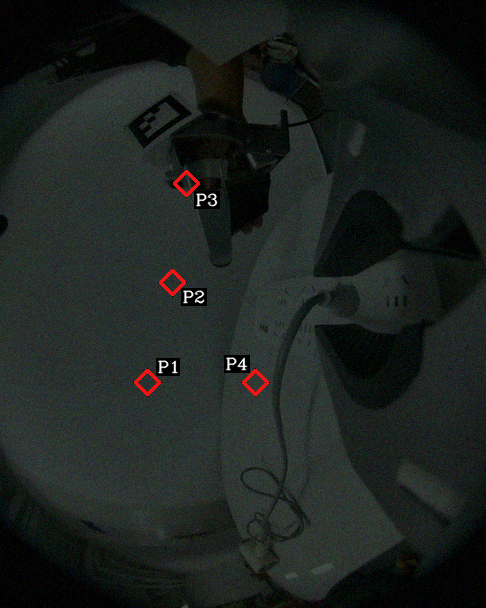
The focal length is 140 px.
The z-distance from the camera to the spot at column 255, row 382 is 27.1 cm.
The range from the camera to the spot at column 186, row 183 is 13.6 cm.
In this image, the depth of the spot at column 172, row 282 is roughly 38.7 cm.
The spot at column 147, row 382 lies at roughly 34.3 cm from the camera.
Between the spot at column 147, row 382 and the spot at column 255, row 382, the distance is 32.2 cm.
